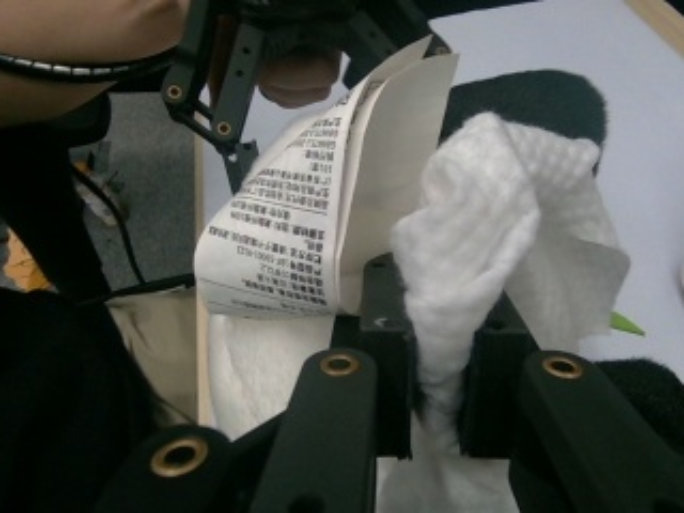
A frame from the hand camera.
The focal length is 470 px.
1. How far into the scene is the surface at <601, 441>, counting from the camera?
0.053 m.
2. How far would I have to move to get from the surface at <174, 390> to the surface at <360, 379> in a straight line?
0.398 m.
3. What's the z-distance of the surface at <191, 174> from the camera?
1.397 m.
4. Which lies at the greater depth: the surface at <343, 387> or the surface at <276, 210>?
The surface at <276, 210>.
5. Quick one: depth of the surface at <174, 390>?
0.421 m.
